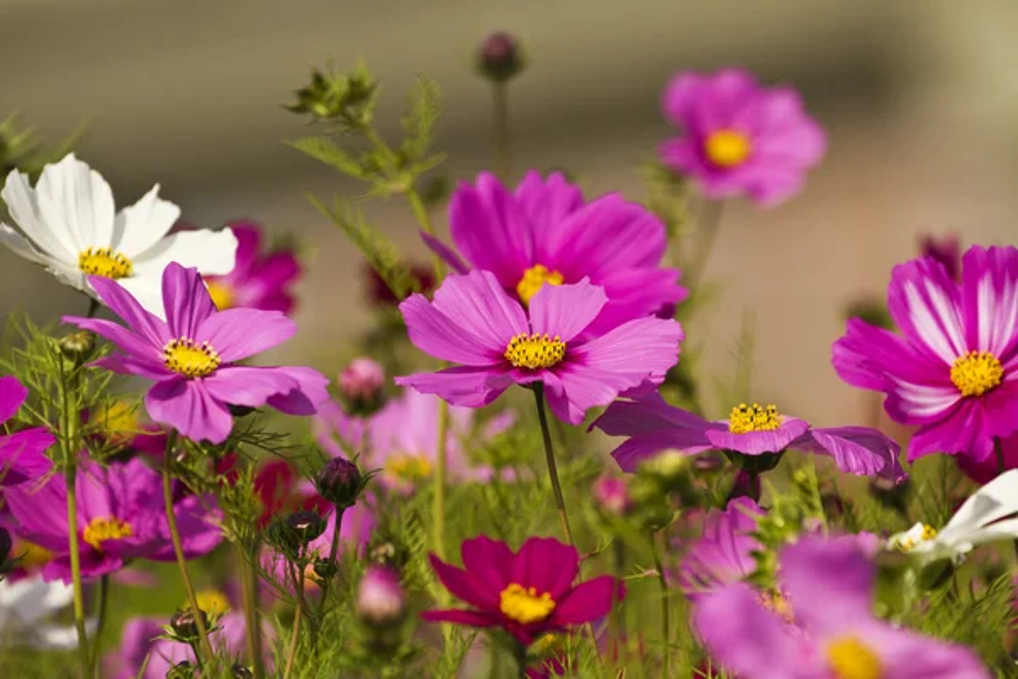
Give me the depth of the magenta cosmos flower @ [742, 437]. (Unit: centimeters)

58.1 centimetres

Distance of the point at [73, 196] from the lens? (Unit: centimeters)

64.6 centimetres

Distance of the point at [542, 340] relative to the magenta cosmos flower @ [742, 437]? (Unit: centimeters)

6.0 centimetres

From this vantage point, how far off is the yellow disc floret @ [535, 352]? (Unit: centimeters)

59.9 centimetres

distance camera the flower bud @ [380, 598]
(Unit: centimeters)

57.3 centimetres

How far from the yellow disc floret @ [535, 352] is the flower bud @ [380, 598]? (Unit: centimeters)

7.7 centimetres

